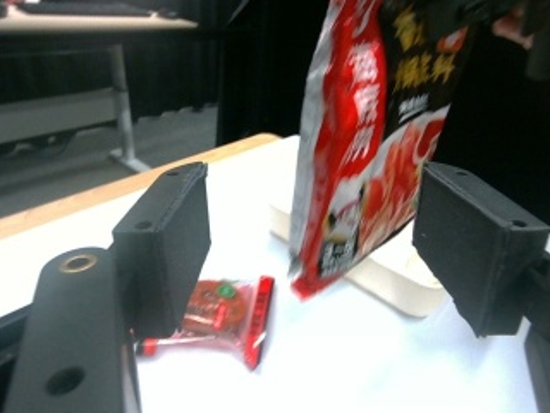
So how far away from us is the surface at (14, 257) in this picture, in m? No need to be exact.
approx. 0.39 metres
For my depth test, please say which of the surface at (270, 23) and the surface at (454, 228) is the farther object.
the surface at (270, 23)
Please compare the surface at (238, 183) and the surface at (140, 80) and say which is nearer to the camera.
the surface at (238, 183)
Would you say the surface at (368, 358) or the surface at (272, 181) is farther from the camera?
the surface at (272, 181)
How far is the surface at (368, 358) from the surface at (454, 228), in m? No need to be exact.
approx. 0.26 metres
